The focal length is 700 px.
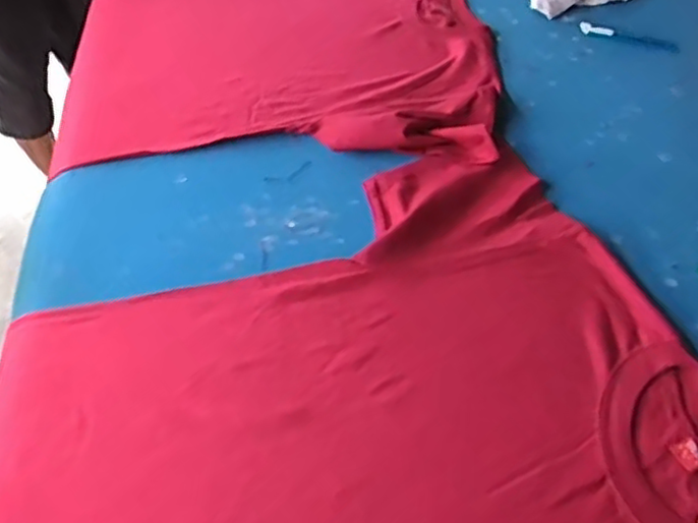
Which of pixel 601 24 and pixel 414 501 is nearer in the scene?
pixel 414 501

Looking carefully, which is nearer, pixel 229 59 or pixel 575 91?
pixel 575 91

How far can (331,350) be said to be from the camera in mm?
648

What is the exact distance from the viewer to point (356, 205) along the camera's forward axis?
2.516 feet

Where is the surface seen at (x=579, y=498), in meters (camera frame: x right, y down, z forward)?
(0.174, 0.175, 0.547)

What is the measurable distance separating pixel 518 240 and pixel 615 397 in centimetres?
18.8

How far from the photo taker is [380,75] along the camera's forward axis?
894 mm

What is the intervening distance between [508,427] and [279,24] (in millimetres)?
684

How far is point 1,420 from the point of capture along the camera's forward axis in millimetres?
618

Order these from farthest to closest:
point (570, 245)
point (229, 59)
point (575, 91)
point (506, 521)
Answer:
point (229, 59)
point (575, 91)
point (570, 245)
point (506, 521)

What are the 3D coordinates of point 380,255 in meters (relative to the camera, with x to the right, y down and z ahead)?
(0.032, -0.008, 0.698)

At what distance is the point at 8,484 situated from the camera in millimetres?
585

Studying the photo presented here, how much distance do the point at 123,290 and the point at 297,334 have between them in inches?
7.26

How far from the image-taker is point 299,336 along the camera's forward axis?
0.659 metres

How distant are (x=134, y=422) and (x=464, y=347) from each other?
0.956 ft

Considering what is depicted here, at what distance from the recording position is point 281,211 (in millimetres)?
770

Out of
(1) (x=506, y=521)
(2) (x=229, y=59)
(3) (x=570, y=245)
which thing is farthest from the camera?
(2) (x=229, y=59)

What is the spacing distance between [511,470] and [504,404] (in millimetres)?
57

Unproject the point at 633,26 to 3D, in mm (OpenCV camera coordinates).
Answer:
(389, -321, 916)

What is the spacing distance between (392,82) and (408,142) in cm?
13.0

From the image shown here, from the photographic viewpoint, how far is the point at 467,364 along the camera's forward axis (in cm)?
63.4

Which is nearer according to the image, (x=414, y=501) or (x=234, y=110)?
(x=414, y=501)

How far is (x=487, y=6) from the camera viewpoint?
987mm
